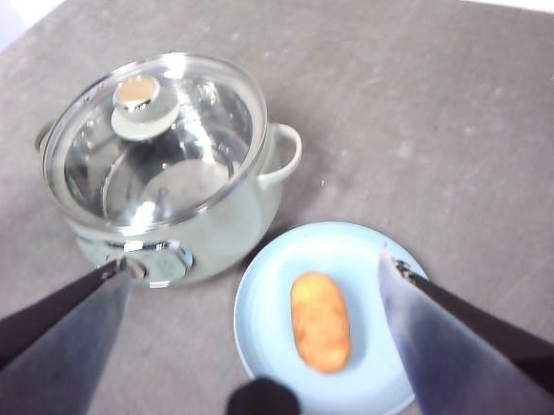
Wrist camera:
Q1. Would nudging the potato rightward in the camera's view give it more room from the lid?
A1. yes

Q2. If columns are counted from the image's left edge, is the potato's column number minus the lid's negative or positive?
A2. positive

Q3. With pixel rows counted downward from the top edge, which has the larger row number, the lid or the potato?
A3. the potato

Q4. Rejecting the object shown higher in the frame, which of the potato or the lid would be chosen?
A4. the potato

